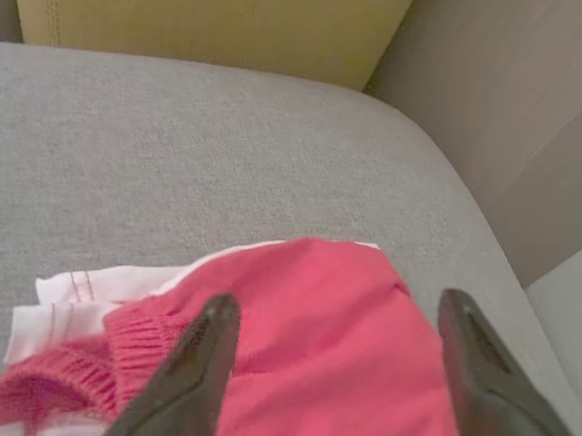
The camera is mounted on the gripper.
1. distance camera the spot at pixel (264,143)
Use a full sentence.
Measured from the camera, the spot at pixel (264,143) is 11.9 in away.
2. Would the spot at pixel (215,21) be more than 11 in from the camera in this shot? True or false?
true
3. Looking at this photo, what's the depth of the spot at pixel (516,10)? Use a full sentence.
From the viewpoint of this photo, the spot at pixel (516,10) is 15.3 in away.
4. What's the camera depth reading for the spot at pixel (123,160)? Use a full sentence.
The depth of the spot at pixel (123,160) is 10.1 in.
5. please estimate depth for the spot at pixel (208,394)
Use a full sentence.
Measured from the camera, the spot at pixel (208,394) is 3.4 in away.
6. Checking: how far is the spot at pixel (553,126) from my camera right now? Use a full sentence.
From where the picture was taken, the spot at pixel (553,126) is about 14.2 in away.
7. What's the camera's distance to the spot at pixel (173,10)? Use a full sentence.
The distance from the camera to the spot at pixel (173,10) is 14.9 in.
